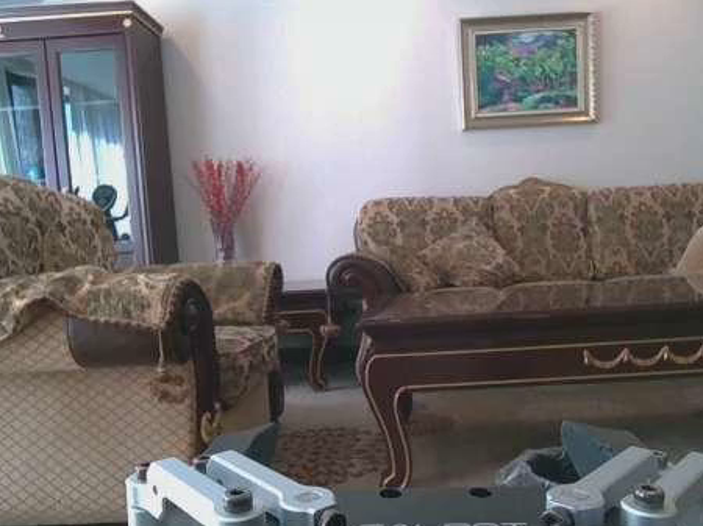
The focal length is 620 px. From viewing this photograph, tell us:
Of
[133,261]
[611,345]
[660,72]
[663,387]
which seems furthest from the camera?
[660,72]

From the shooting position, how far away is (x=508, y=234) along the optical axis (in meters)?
3.388

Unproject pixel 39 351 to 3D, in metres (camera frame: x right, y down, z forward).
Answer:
(-0.704, 0.203, 1.428)

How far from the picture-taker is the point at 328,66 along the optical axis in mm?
3746

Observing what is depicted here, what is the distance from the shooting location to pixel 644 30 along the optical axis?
3585 mm

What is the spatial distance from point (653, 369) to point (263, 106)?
9.261 ft

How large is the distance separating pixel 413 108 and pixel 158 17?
5.291 ft

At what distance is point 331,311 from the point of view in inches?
116.05

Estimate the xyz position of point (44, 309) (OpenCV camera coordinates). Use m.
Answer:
(-0.680, 0.106, 1.405)

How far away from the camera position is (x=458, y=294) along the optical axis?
2.303m

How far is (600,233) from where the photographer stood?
10.942 feet

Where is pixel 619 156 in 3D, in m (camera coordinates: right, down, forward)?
(1.606, -0.636, 3.626)

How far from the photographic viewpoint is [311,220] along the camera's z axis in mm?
3798

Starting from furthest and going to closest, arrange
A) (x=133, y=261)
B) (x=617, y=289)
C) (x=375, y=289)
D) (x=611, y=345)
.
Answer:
1. (x=133, y=261)
2. (x=375, y=289)
3. (x=617, y=289)
4. (x=611, y=345)

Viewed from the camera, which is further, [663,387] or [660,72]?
[660,72]

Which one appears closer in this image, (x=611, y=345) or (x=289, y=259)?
(x=611, y=345)

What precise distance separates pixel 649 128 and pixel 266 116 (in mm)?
2291

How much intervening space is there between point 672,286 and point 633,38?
219.1cm

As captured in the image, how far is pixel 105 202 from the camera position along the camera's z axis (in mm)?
3524

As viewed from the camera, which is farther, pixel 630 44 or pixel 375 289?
pixel 630 44

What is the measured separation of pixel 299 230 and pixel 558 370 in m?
2.378

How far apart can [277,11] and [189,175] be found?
1.106 m

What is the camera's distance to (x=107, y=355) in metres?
1.431
